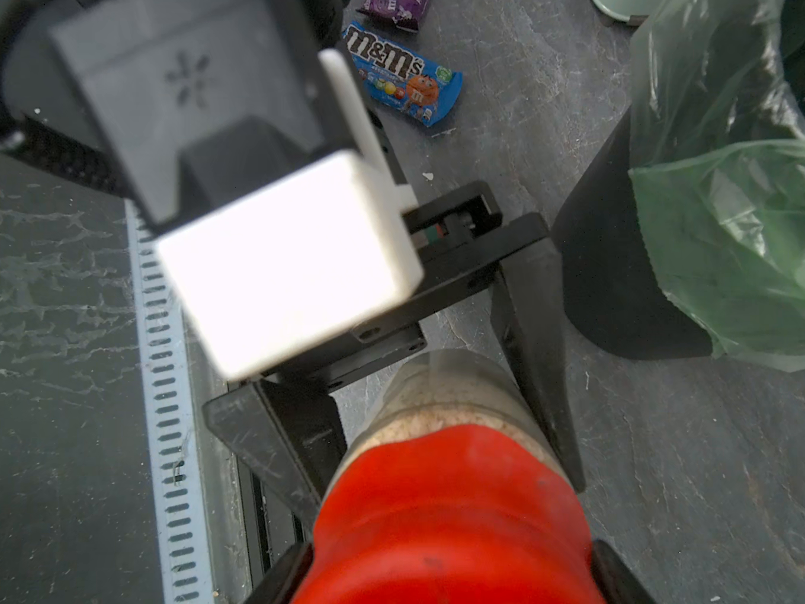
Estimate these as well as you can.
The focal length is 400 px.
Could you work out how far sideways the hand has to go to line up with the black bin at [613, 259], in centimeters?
right 10.6 cm
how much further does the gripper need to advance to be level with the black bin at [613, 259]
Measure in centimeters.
approx. 18.7 cm
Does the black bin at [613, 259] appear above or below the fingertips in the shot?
above
